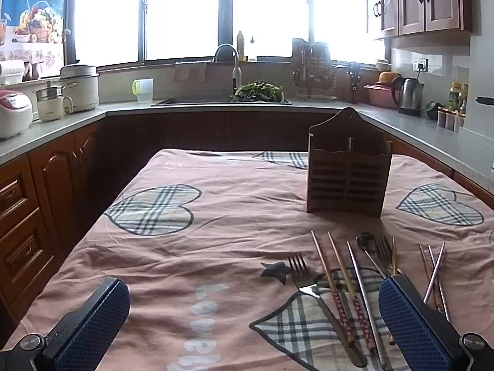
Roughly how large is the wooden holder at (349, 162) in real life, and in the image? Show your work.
Physical span ≈ 19.0 cm
Edges: (345, 211), (352, 108)
Apparent span = √((352 − 345)² + (211 − 108)²) = 103 px
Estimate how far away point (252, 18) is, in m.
2.065
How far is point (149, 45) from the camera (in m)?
2.132
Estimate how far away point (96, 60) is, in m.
2.137
